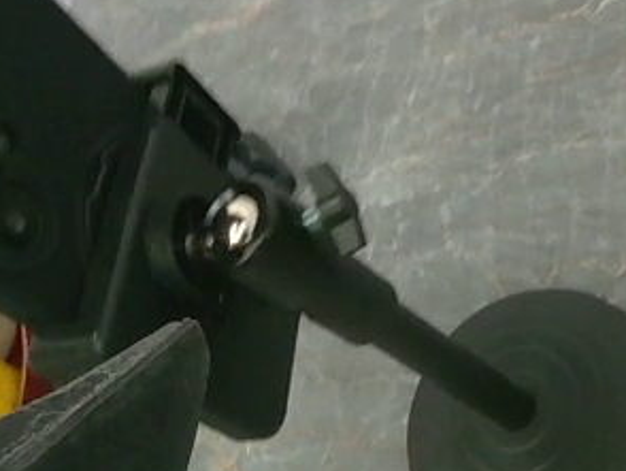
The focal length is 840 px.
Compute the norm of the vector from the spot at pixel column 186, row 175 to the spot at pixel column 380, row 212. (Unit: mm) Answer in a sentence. The spot at pixel column 380, row 212 lies at a distance from the spot at pixel column 186, row 175 of about 226 millimetres.
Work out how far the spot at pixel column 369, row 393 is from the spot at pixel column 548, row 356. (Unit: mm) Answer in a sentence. The spot at pixel column 369, row 393 and the spot at pixel column 548, row 356 sit about 99 millimetres from each other.
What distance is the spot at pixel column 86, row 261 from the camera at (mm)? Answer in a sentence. The spot at pixel column 86, row 261 is at a depth of 205 millimetres.
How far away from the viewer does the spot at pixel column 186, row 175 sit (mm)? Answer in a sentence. In camera coordinates, the spot at pixel column 186, row 175 has a depth of 224 millimetres.
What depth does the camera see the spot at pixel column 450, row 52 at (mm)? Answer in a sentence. The spot at pixel column 450, row 52 has a depth from the camera of 465 millimetres.
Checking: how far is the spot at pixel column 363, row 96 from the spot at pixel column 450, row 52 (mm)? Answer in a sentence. The distance separating the spot at pixel column 363, row 96 and the spot at pixel column 450, row 52 is roughly 60 millimetres.
